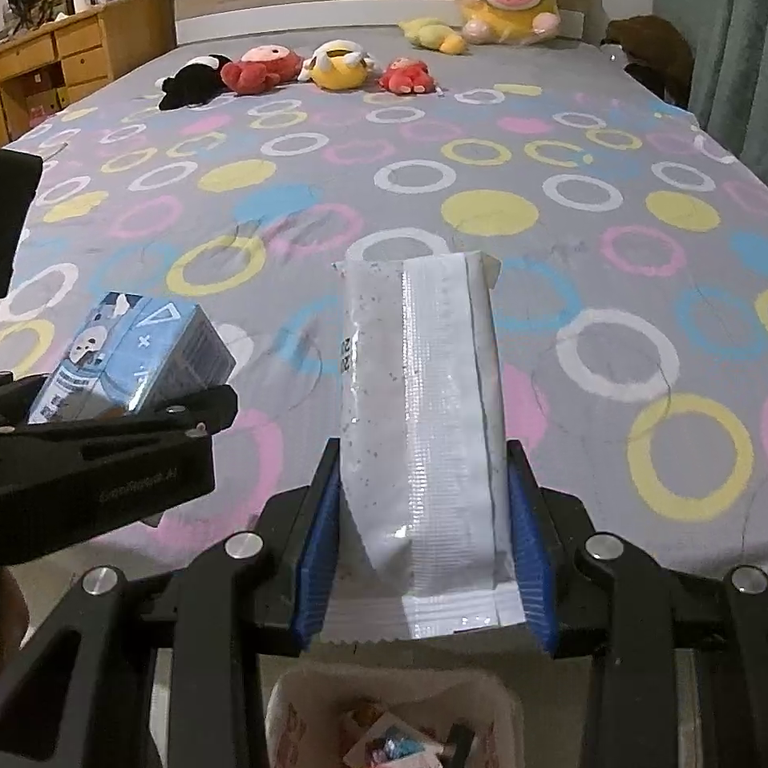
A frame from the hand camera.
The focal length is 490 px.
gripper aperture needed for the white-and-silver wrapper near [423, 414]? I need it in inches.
1.4 inches.
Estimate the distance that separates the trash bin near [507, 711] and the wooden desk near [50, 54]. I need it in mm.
2507 millimeters.
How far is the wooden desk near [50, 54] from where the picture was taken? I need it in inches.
54.4 inches.
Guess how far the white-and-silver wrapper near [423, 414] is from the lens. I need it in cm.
10.8 centimeters.
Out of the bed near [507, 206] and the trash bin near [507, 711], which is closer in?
The trash bin.
